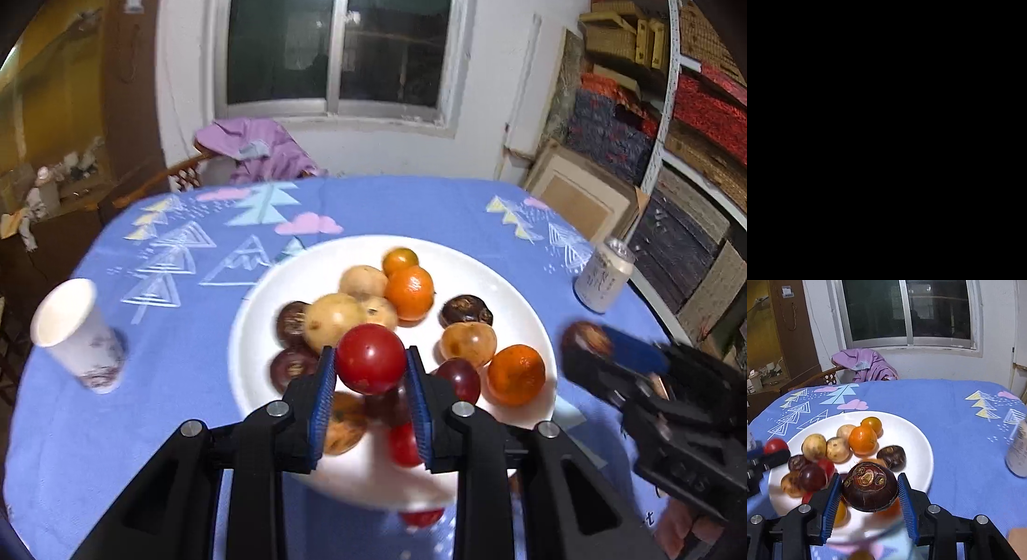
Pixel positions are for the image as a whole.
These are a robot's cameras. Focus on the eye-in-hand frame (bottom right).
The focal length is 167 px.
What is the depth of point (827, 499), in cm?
8.9
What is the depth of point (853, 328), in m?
1.267
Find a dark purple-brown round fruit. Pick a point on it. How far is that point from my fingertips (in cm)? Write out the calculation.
Where the fingertips would meet: at (871, 481), depth: about 12.9 cm
Dark purple-brown round fruit: at (869, 485), depth: about 11.0 cm
Forward = object depth - fingertip depth = 11.0 - 12.9 = -1.9 cm
Right of the fingertips: about -0.1 cm
Down from the fingertips: about -0.2 cm
Distance = sqrt(forward^2 + right^2 + down^2) = sqrt((-1.9)^2 + (-0.1)^2 + (-0.2)^2) = 1.9 cm
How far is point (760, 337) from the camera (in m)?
1.052
